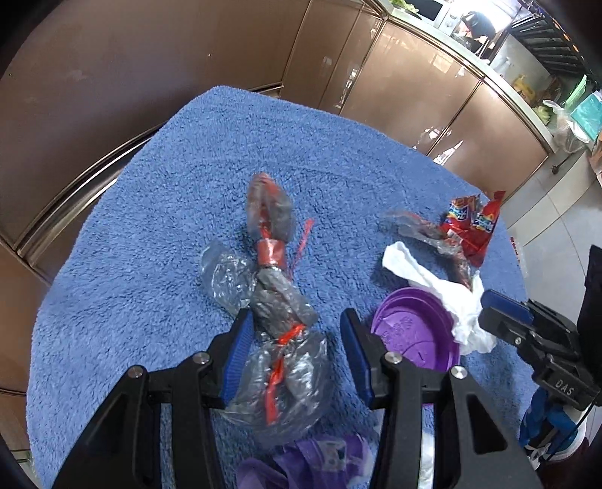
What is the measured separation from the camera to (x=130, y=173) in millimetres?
152

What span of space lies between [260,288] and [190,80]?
0.308m

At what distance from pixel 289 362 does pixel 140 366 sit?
2.77 inches

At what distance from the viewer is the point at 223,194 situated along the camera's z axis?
166 millimetres

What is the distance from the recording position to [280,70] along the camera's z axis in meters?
0.379

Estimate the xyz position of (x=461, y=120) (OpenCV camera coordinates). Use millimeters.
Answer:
(679, -549, 664)

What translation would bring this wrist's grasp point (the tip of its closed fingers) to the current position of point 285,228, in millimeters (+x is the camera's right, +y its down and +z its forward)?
(-7, -49, 2)

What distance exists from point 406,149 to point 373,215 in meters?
0.187

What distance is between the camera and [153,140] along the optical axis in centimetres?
17.6

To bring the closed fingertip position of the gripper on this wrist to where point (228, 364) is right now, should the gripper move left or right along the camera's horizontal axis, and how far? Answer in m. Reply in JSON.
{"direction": "left", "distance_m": 0.026}

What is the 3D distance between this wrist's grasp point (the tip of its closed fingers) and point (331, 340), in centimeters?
2.9

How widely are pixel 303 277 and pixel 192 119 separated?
0.692 feet

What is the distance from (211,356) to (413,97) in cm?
107.4

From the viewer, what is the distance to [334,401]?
4.58 inches

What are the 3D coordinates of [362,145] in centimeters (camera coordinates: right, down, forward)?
(8.1, -13.7, 26.4)

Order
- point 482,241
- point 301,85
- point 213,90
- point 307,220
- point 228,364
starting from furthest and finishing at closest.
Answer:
point 301,85
point 213,90
point 482,241
point 307,220
point 228,364

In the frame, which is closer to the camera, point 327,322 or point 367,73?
point 327,322

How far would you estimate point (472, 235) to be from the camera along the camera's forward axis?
200 millimetres

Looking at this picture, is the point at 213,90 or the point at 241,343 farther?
the point at 213,90

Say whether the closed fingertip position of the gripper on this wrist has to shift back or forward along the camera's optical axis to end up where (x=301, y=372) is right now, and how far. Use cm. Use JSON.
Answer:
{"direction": "back", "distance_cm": 2.6}

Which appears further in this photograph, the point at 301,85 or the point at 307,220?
the point at 301,85

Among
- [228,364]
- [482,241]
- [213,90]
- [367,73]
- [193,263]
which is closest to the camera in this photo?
[228,364]

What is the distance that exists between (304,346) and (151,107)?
317mm

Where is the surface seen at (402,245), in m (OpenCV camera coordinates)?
(0.082, -0.006, 0.170)

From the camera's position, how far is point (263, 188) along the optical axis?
0.130 m

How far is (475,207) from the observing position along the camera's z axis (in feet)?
0.631

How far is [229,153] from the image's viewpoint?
191 mm
